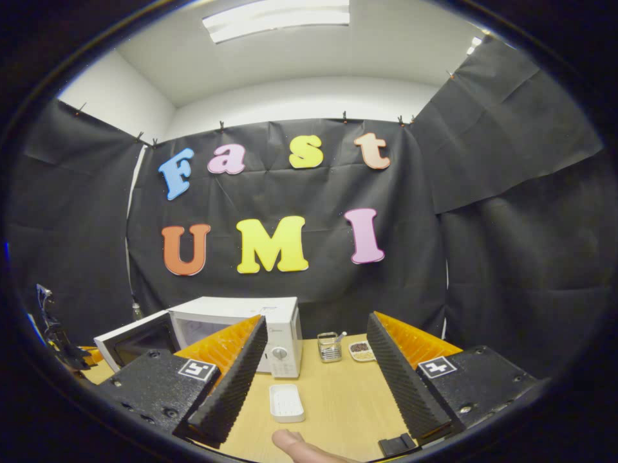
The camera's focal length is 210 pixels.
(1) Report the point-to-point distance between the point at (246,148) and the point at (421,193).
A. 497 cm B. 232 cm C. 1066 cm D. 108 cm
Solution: D.
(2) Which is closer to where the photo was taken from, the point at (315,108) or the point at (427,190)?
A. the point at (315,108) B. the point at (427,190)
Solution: B.
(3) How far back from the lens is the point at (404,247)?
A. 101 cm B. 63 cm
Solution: A.
